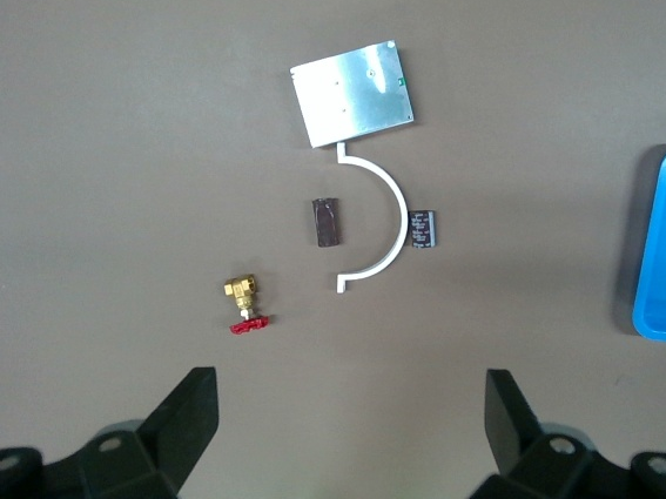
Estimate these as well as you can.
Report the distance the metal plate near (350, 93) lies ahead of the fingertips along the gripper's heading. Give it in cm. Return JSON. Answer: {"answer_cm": 40.1}
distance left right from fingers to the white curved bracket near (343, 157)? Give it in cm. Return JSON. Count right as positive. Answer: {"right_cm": -3.6}
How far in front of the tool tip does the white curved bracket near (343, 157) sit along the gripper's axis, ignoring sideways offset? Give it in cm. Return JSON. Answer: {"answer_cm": 42.6}
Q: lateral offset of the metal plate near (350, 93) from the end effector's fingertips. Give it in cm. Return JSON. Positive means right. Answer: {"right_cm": -2.5}
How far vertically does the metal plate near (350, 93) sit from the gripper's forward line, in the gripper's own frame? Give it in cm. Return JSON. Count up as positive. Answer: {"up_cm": 18.3}
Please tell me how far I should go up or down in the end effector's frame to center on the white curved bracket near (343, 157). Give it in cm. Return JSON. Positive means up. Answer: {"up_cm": 10.7}
